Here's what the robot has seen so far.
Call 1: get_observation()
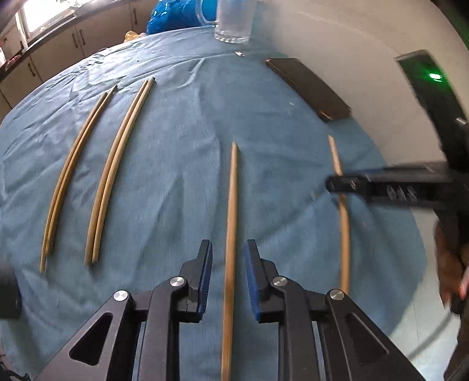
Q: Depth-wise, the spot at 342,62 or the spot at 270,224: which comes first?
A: the spot at 270,224
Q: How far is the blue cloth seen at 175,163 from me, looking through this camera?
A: around 16.6 cm
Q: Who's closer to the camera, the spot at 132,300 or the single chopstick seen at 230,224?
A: the spot at 132,300
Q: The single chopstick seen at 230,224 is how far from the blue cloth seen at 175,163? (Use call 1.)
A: around 7.5 cm
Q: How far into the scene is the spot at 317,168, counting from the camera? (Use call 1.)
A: around 19.0 cm
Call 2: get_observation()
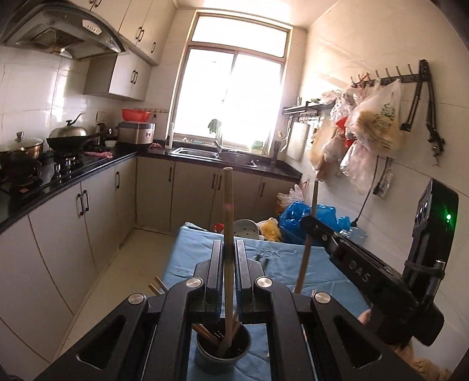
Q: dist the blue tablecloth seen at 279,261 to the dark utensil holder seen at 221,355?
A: around 40.0 cm
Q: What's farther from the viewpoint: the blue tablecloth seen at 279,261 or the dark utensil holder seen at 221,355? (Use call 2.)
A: the blue tablecloth
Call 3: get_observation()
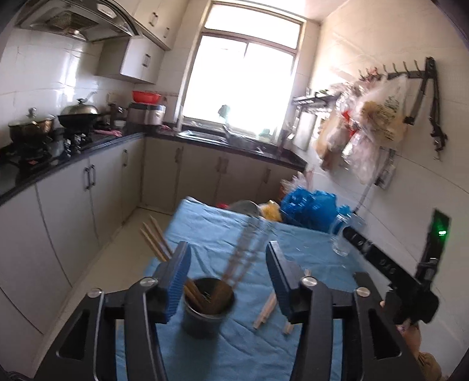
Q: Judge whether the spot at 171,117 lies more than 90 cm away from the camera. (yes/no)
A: yes
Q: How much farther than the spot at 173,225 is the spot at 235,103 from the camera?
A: around 140.1 cm
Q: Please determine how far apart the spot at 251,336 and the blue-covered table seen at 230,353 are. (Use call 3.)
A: around 5.6 cm
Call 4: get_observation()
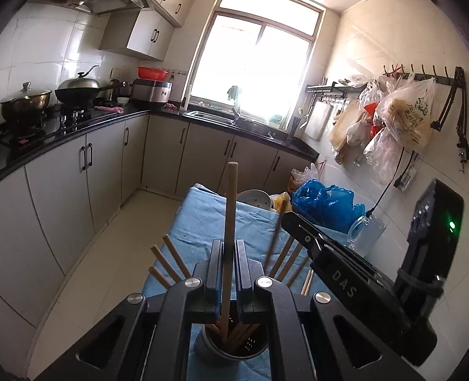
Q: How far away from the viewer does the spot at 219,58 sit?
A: around 162.0 cm
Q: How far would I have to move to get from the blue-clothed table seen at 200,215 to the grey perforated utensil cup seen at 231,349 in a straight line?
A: around 34.7 cm
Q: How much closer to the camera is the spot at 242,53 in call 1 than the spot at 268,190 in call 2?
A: 129.1 cm
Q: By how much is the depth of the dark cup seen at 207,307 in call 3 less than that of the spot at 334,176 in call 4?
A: 87.9 cm
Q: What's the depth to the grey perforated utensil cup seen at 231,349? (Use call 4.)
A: around 16.3 cm
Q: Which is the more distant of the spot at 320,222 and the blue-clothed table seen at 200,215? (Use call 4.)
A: the spot at 320,222
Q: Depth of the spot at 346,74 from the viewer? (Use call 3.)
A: around 100.1 cm
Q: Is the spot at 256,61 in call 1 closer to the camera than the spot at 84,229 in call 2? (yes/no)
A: yes
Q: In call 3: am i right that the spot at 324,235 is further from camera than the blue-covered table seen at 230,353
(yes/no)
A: yes
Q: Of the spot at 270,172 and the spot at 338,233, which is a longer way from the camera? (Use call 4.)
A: the spot at 270,172
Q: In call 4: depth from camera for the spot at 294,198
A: around 97.3 cm
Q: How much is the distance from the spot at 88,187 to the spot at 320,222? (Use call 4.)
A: around 121.4 cm
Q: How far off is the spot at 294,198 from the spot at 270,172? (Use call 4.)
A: around 57.2 cm
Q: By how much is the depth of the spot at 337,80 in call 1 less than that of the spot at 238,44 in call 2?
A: 134.3 cm
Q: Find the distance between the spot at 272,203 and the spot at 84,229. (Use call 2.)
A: around 143.1 cm
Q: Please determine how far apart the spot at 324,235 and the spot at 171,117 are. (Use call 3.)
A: around 186.3 cm
